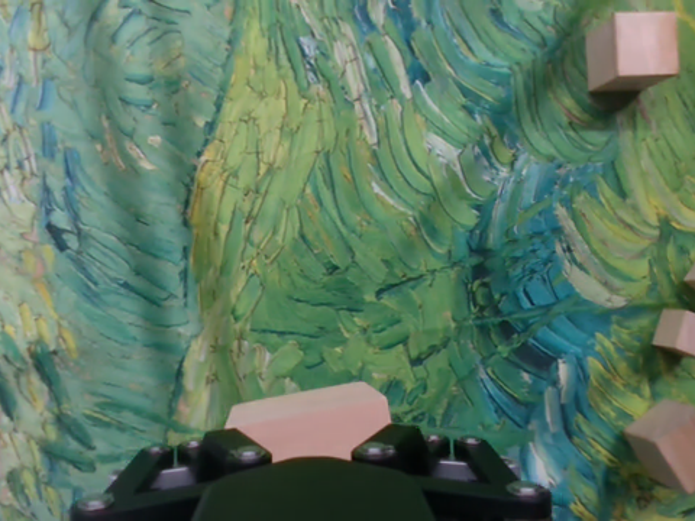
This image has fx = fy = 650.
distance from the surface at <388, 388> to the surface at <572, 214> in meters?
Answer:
0.129 meters
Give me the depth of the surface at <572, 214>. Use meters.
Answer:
0.338 meters
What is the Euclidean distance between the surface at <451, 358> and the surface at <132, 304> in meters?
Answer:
0.157 meters
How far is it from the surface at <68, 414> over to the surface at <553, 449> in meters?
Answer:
0.236 meters
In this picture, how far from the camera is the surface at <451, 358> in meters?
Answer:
0.327 meters
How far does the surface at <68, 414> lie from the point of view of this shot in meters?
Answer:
0.301 meters
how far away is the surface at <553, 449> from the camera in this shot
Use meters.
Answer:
0.333 meters
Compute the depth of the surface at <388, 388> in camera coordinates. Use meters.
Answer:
0.323 meters
